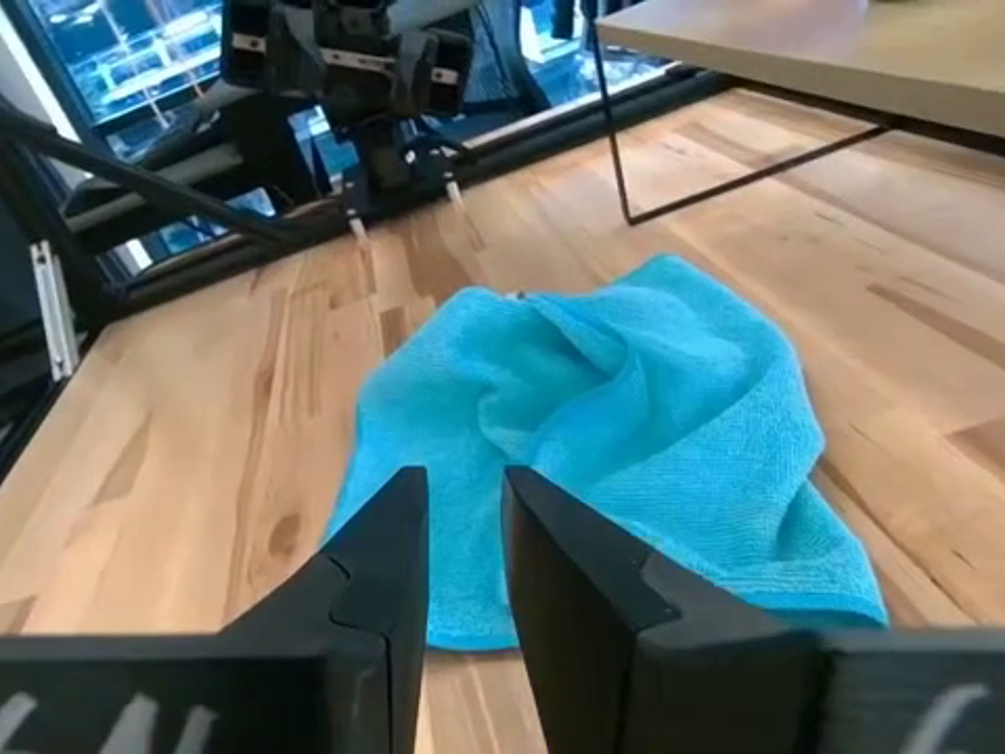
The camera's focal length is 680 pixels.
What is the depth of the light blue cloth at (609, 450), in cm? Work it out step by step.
True span ≈ 22.2 cm
Edge pixels: (350, 468), (822, 436)
Span in the image = sqrt((822 - 350)^2 + (468 - 436)^2) = 473 px
Depth = focal length * true span / span in the image = 680 * 22.2 / 473 = 31.9 cm
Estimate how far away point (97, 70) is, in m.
3.253
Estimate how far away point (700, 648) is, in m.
0.055
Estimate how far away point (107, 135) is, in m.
3.371
